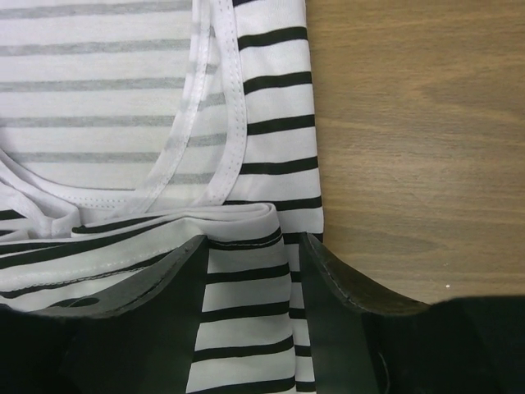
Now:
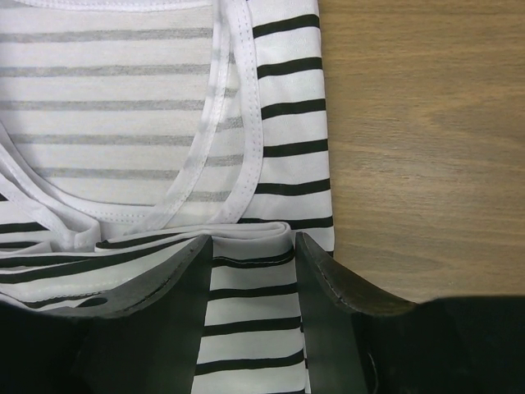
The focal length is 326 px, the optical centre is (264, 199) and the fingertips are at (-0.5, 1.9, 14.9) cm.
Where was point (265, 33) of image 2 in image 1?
[245, 1]
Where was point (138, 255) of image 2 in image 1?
[117, 239]
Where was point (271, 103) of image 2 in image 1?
[253, 76]
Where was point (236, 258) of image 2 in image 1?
[221, 240]
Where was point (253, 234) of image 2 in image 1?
[239, 216]
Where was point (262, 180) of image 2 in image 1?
[246, 159]
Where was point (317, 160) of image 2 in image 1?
[304, 137]
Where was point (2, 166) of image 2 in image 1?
out of view
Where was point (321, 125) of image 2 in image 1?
[307, 99]
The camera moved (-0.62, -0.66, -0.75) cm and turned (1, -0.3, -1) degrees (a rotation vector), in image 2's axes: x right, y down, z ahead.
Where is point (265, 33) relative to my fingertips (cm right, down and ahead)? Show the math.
Match in image 1: (245, 1)
Lens distortion: small
Without the rotation = (245, 1) rotated by (-1, 0.3, 1) degrees = (250, 8)
Shift in y = 8 - 33 = -25 px
Pixels from centre = 8 - 199 = -191 px
Depth = (focal length * move down - pixels from centre * move ahead) / shift = (326 * (-0.66) - (-191) * (-0.75)) / (-25) = (-215.16 - 143.25) / (-25) = -358.41 / (-25) = 14.3 cm
Right of the camera = (x - centre x) * depth / focal length = (265 - 264) * 14.3 / 326 = 0.0 cm
Down from the camera = (y - centre y) * depth / focal length = (33 - 199) * 14.3 / 326 = -7.3 cm
Offset = (right, down, depth) - fingertips = (0.0, -7.3, 14.3) - (-0.5, 1.9, 14.9) = (0.5, -9.2, -0.6) cm
Between the fingers? no
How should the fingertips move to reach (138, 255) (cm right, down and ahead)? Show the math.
Match in image 1: (117, 239)
Lens distortion: small
Without the rotation = (117, 239) rotated by (-1, 0.3, 1) degrees = (118, 242)
Shift in x = 118 - 138 = -20 px
Pixels from centre = 118 - 264 = -146 px
Depth = (focal length * move right - pixels from centre * move ahead) / shift = (326 * (-0.62) - (-146) * (-0.75)) / (-20) = (-202.12 - 109.5) / (-20) = -311.62 / (-20) = 15.6 cm
Right of the camera = (x - centre x) * depth / focal length = (138 - 264) * 15.6 / 326 = -6.0 cm
Down from the camera = (y - centre y) * depth / focal length = (255 - 199) * 15.6 / 326 = 2.7 cm
Offset = (right, down, depth) - fingertips = (-6.0, 2.7, 15.6) - (-0.5, 1.9, 14.9) = (-5.5, 0.8, 0.7) cm
Between the fingers? no
